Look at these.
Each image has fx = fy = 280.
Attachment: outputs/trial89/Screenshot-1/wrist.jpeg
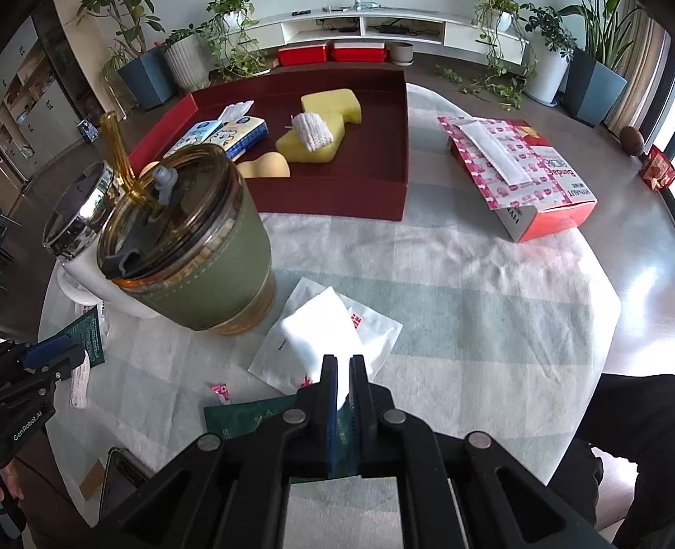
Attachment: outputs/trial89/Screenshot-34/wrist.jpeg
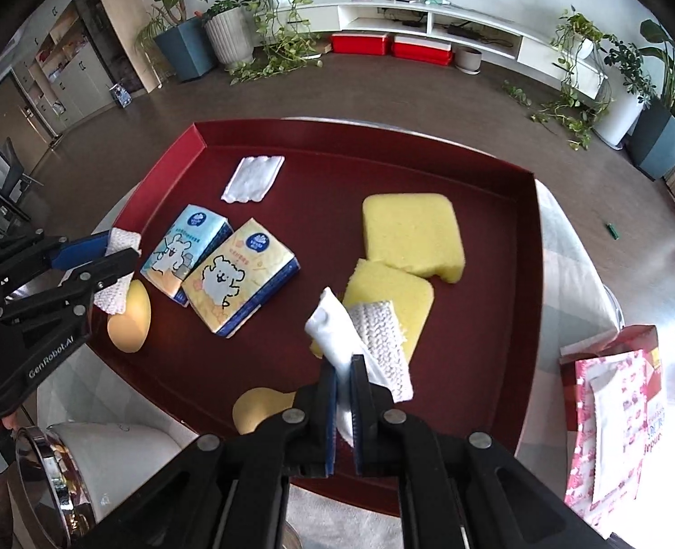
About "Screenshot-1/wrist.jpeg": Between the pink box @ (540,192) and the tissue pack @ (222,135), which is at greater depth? tissue pack
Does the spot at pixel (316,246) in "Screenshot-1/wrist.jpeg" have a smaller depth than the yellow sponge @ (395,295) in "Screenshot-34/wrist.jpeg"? no
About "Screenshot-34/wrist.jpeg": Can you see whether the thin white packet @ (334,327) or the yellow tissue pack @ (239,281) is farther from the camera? yellow tissue pack
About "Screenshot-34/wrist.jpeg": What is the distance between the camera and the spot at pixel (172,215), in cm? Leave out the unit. 24.4
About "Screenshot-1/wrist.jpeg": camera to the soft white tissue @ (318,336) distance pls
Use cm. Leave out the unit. 13.5
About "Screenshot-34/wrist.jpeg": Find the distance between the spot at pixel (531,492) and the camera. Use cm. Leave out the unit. 3.9
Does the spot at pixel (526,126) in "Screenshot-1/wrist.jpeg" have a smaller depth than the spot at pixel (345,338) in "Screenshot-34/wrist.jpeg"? no
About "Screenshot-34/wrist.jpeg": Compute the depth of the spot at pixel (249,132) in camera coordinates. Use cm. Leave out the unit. 25.3
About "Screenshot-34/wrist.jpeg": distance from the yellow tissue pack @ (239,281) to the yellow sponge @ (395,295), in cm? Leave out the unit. 9.9
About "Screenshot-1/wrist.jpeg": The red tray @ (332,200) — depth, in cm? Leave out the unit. 21.3
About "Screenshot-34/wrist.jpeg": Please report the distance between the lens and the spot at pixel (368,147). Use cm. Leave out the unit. 22.9
